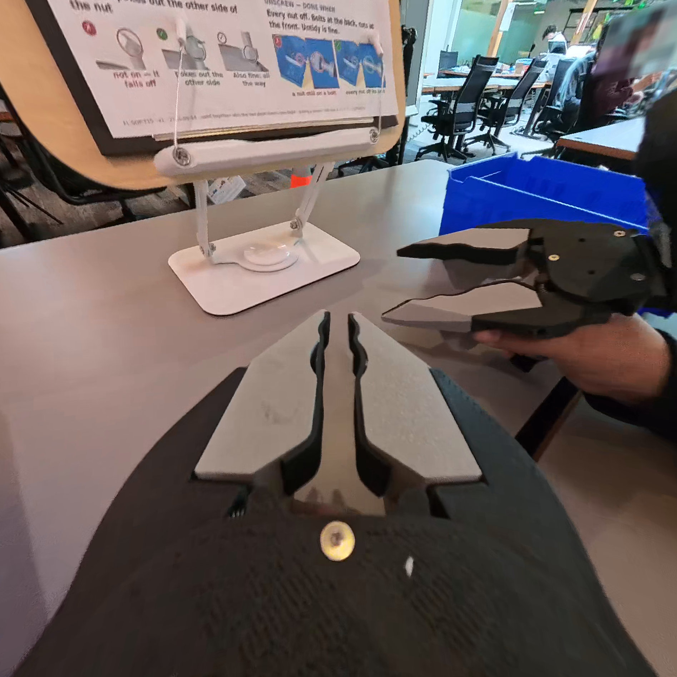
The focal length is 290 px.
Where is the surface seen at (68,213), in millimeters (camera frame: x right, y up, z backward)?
(-2048, 946, -2195)

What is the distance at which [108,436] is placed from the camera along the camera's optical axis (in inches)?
8.44

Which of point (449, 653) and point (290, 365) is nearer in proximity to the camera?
point (449, 653)

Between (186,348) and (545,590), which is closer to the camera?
(545,590)

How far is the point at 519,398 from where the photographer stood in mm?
255

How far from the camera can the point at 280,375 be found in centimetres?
9.2

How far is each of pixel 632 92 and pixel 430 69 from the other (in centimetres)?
352.6

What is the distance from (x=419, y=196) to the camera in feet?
2.013

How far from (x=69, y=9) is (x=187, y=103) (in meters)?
0.068

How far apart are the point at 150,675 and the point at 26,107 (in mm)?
281

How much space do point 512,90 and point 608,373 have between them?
4770mm

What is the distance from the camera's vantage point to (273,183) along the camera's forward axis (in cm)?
293.9

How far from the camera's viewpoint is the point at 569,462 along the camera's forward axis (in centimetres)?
21.5

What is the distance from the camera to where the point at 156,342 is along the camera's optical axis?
0.284 meters

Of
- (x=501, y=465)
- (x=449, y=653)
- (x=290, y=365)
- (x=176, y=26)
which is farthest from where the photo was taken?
(x=176, y=26)

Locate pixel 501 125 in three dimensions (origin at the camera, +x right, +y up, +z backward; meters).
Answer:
(2.022, 2.649, -3.587)

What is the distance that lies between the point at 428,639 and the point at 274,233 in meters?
0.478

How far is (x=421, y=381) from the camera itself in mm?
90

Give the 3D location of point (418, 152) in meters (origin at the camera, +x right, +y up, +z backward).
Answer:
(0.998, 2.323, -3.602)

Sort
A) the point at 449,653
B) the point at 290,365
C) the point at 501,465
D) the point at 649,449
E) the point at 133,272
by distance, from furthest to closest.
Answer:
the point at 133,272 > the point at 649,449 > the point at 290,365 > the point at 501,465 > the point at 449,653

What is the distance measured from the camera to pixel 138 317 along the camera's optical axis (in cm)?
30.8

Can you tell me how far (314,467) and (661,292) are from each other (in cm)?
21.1

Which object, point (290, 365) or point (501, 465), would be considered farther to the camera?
point (290, 365)
